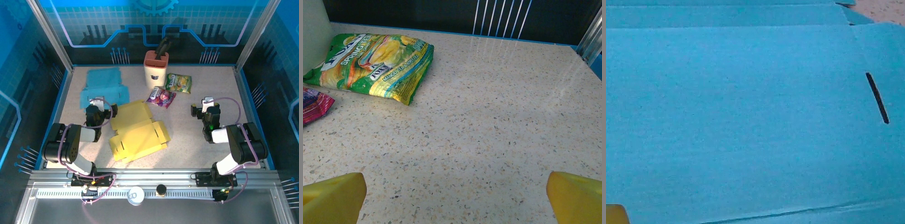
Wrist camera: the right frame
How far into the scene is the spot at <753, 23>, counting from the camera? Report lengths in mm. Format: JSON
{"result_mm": 249}

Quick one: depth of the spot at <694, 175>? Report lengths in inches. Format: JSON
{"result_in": 7.0}

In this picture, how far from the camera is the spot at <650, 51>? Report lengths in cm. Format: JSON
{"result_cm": 22.9}

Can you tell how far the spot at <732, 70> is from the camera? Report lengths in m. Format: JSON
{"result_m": 0.219}

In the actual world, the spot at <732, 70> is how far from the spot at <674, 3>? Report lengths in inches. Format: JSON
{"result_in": 3.2}

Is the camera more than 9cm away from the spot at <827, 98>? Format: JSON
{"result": true}

